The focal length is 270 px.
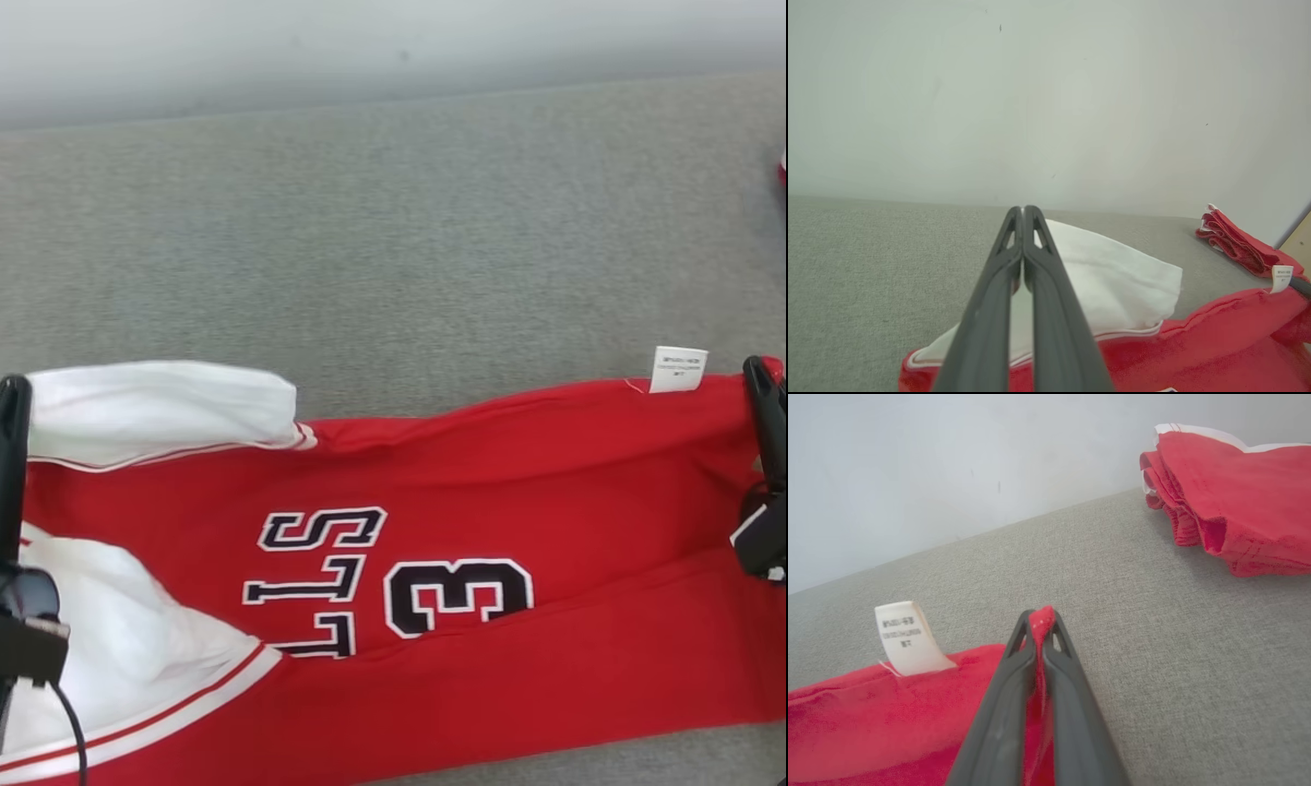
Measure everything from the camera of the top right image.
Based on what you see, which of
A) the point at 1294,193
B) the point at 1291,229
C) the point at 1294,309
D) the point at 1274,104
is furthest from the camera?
the point at 1291,229

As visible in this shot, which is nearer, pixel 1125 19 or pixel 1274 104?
pixel 1125 19

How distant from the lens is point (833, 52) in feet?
1.070

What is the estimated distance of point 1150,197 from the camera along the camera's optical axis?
0.719m

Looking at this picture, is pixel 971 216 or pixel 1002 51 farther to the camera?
pixel 1002 51

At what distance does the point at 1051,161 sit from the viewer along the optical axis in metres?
0.555

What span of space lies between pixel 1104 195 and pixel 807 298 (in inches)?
23.04

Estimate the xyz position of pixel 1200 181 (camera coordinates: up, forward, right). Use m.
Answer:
(0.041, 0.768, 0.415)

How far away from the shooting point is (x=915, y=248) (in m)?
0.233

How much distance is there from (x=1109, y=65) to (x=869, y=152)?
45.5 cm

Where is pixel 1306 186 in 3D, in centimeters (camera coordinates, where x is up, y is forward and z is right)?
(3.3, 102.0, 94.1)

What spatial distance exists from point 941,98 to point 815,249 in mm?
302

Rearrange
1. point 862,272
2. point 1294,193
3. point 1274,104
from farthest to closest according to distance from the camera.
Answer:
point 1294,193 > point 1274,104 > point 862,272

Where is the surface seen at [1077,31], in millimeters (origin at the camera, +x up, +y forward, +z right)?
(283, 465, 47)

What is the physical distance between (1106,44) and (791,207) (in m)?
0.537

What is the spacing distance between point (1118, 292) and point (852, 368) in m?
0.161

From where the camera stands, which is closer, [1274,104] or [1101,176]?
[1101,176]

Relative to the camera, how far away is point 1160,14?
1.673ft

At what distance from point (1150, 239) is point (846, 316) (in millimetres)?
401

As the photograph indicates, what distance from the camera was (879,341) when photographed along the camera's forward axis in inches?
5.89

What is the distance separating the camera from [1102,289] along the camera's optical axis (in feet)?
0.498

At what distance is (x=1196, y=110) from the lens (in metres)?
0.648

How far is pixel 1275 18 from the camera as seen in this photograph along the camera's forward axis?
2.022 ft
